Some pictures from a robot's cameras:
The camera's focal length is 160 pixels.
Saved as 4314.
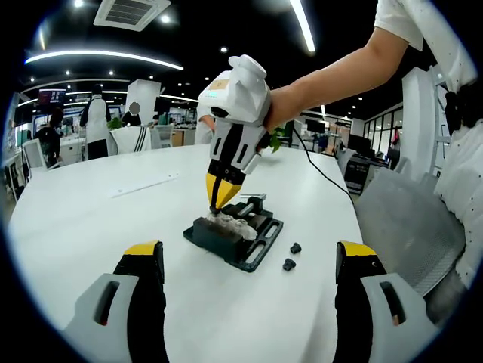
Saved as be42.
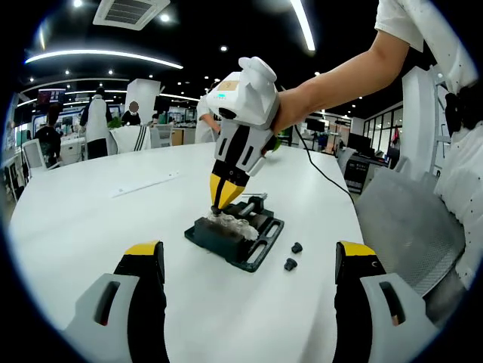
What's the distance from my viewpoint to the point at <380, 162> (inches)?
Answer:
80 inches
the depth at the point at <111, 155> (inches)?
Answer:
29 inches
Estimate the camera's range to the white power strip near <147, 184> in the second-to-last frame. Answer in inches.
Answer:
17 inches
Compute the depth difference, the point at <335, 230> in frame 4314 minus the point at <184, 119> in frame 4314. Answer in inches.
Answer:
-187 inches
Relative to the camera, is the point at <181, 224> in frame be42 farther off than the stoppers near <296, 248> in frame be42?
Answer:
yes
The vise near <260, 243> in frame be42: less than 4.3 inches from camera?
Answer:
no
